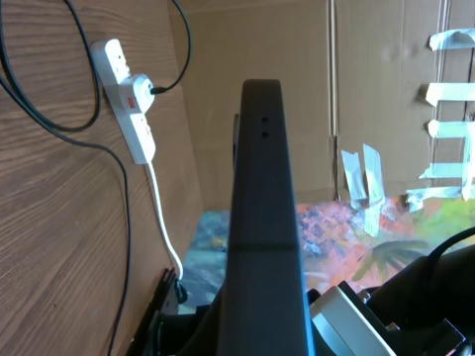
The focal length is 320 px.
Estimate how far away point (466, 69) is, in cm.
92.9
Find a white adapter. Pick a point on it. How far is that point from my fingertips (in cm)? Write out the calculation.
Where the fingertips would meet: at (260, 292), depth: about 9.5 cm
White adapter: at (127, 88), depth: about 47.5 cm
Ahead = object depth - fingertip depth = 47.5 - 9.5 = 38.0 cm
Right of the fingertips: about -20.1 cm
Down from the fingertips: about -16.8 cm
Total distance = sqrt(ahead^2 + right^2 + down^2) = sqrt(38.0^2 + (-20.1)^2 + (-16.8)^2) = 46.2 cm
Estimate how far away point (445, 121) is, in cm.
98.7
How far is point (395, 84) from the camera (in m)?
0.948
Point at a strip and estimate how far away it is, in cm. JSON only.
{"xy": [452, 92], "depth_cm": 95.2}
